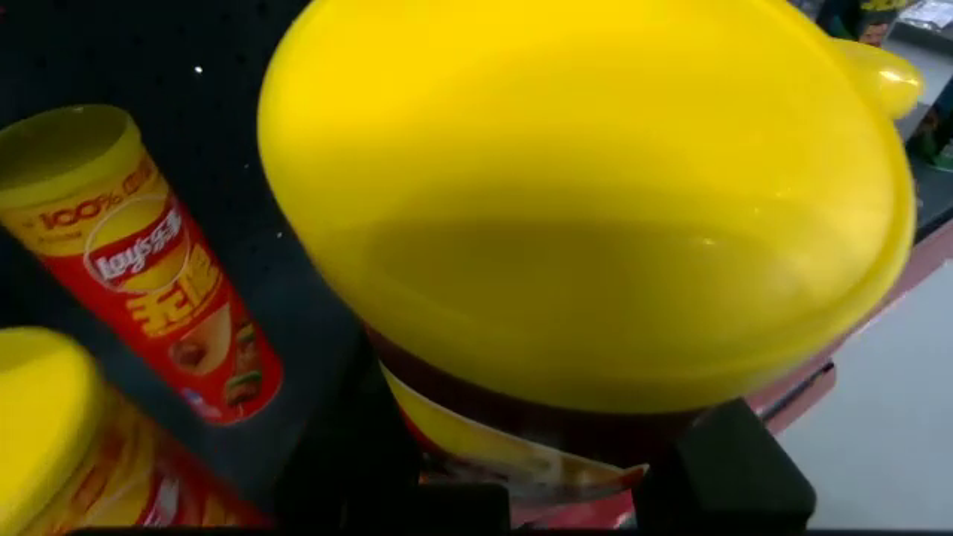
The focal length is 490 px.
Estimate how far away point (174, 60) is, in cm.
31.3
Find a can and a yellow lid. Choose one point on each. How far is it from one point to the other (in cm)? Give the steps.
Can: pixel (94, 213), depth ≈ 21.2 cm
Yellow lid: pixel (51, 386), depth ≈ 11.6 cm
Difference in the image plane ≈ 8.5 cm
Depth difference = 21.2 − 11.6 = 9.6 cm
Distance = √(difference in the image plane² + depth difference²) = √(8.5² + 9.6²) = 12.8 cm
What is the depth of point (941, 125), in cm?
46.6
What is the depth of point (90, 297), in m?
0.238
